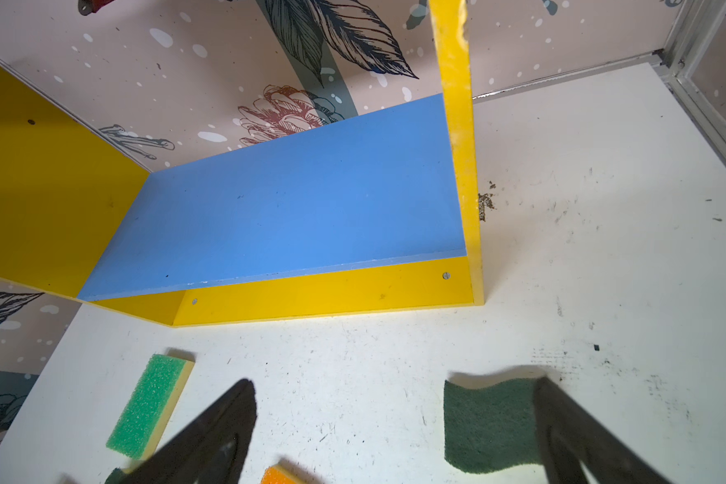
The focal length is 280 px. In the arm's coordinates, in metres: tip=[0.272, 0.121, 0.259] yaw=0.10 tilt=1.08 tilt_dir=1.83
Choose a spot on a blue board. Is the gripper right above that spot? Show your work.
Blue board: pixel (339, 196)
Going straight down, the gripper lands at: (457, 415)
Error right in the picture ≈ -0.089 m
Error up in the picture ≈ 0.186 m
Picture right, in the arm's axes = (cos(yaw), sin(yaw)) = (cos(0.10), sin(0.10)) = (0.995, 0.100)
Picture up, in the arm's axes = (-sin(yaw), cos(yaw)) = (-0.100, 0.995)
Move = error right * picture right + error up * picture up = -0.089 * (0.995, 0.100) + 0.186 * (-0.100, 0.995) = (-0.107, 0.176) m
Goal = tip + move = (0.272, 0.121) + (-0.107, 0.176) = (0.165, 0.297) m
Length of the move = sqrt((-0.107)^2 + 0.176^2) = 0.206 m
Lined up (within 0.02 m)? 0.206 >= 0.02, so no
